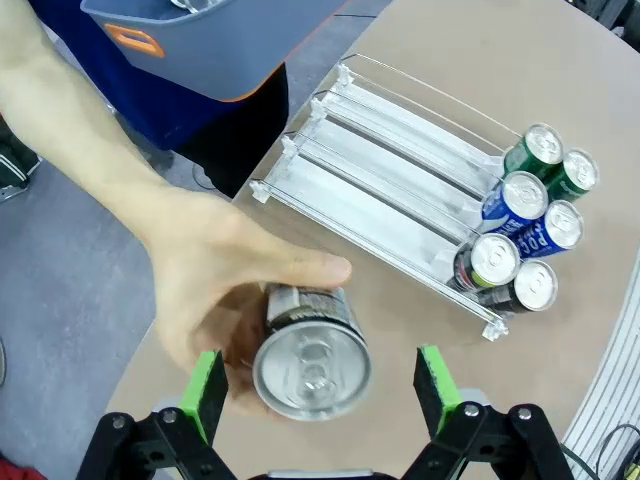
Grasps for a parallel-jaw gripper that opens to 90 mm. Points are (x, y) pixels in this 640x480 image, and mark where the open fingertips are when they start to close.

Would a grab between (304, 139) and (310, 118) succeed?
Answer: No

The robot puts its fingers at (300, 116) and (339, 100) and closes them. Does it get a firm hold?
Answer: Yes

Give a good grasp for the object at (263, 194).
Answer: [[297, 123], [317, 134]]

